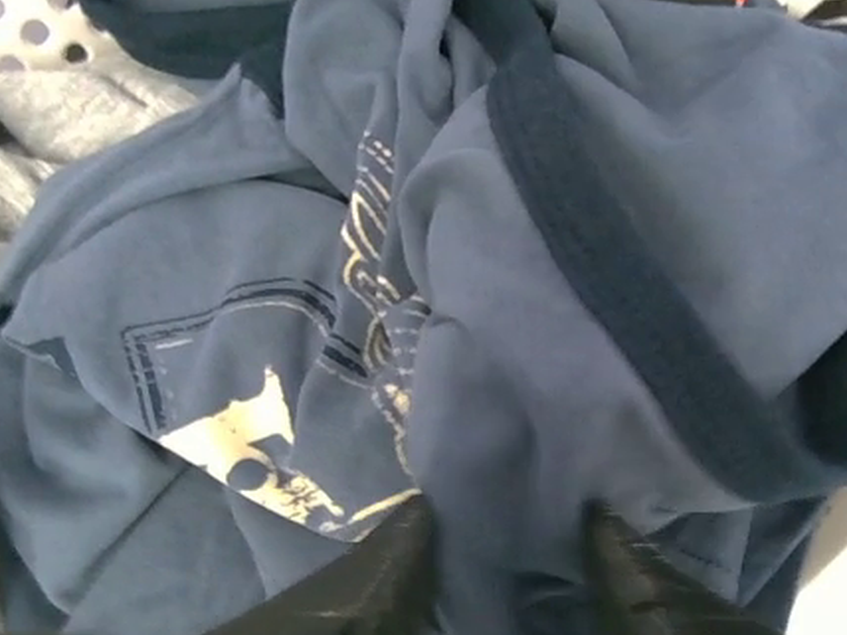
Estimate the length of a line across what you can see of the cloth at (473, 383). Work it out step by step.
Actual span ≈ 17.6 cm
Edges: (4, 259), (842, 482)
Span in pixels = sqrt((842 - 4)^2 + (482 - 259)^2) = 867 px
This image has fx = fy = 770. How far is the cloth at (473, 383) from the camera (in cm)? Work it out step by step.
Depth = focal length * actual span / span in pixels = 770 * 17.6 / 867 = 15.6 cm
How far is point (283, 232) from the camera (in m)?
0.168
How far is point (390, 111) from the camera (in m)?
0.165
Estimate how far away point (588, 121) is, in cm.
14.7
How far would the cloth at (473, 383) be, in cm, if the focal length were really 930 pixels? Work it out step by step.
Depth = focal length * actual span / span in pixels = 930 * 17.6 / 867 = 18.9 cm
